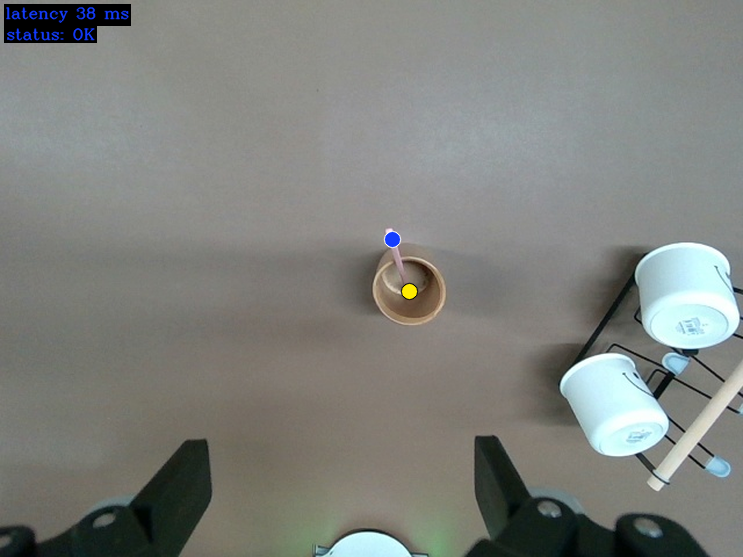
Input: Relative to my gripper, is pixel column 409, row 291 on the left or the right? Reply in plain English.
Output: To center on pixel column 409, row 291, the arm must translate right.
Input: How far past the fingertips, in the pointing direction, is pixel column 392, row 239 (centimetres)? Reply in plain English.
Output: Only counting the approach direction, pixel column 392, row 239 is forward of the fingertip plane by 35.9 cm.
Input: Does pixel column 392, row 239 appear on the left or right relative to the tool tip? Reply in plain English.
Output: Aligning the TCP with pixel column 392, row 239 requires a shift to the right.
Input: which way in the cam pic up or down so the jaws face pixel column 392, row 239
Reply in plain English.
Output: The gripper, to aim squarely at pixel column 392, row 239, must move in the image up.
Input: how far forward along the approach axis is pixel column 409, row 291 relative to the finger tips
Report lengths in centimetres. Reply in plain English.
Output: In the pointing direction, the distance still to close between the jaws and pixel column 409, row 291 is 43.8 cm.
